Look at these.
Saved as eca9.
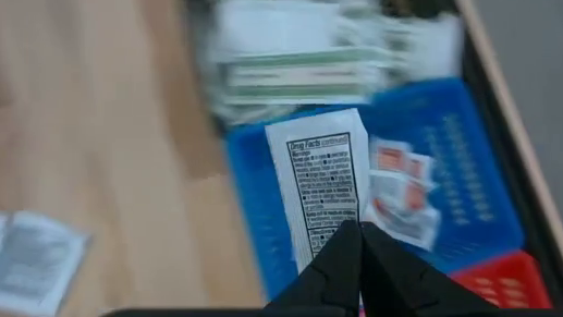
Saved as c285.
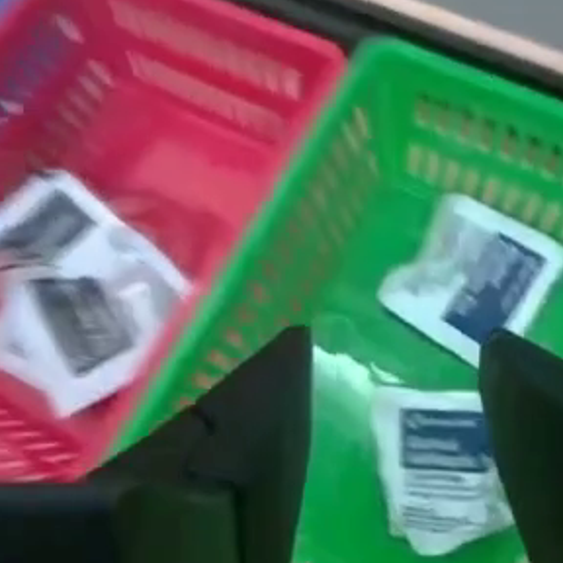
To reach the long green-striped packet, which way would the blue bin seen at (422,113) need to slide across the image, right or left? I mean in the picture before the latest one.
Left
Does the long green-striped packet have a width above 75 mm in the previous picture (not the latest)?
No
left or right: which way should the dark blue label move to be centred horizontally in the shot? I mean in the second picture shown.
Left
